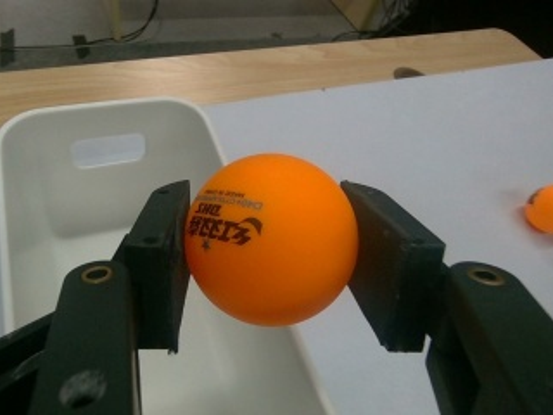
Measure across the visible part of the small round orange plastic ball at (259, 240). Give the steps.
Real size ≈ 4.0 cm
Endpoints: (185, 240), (356, 240)
Apparent size = 356 - 185 = 171 px
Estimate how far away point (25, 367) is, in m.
0.06
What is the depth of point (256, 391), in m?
0.19
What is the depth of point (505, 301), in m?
0.06
